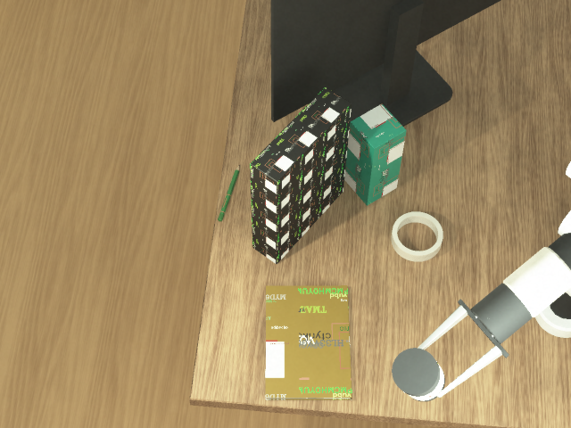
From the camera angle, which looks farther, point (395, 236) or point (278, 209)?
point (395, 236)

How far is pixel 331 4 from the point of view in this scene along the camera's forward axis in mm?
1930

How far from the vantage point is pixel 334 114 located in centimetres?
191.6

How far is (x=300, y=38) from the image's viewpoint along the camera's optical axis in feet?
6.40

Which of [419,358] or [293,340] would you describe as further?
[293,340]

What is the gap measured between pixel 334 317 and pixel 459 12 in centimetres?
65.6

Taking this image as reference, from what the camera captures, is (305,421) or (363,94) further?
(305,421)

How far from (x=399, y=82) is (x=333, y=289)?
450 millimetres

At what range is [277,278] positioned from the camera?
207.0cm

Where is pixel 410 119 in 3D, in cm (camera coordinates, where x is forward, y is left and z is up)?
(224.7, -24.8, 18.8)

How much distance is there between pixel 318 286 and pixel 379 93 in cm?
45.7

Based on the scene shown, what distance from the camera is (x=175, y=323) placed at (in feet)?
9.57

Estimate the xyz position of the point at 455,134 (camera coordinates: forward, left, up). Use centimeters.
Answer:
(224.1, -33.5, 15.8)

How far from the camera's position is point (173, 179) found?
314.6 centimetres

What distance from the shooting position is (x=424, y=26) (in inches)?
85.33

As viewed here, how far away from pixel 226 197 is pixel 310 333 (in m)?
0.32

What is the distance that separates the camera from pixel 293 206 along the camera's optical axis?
6.502ft
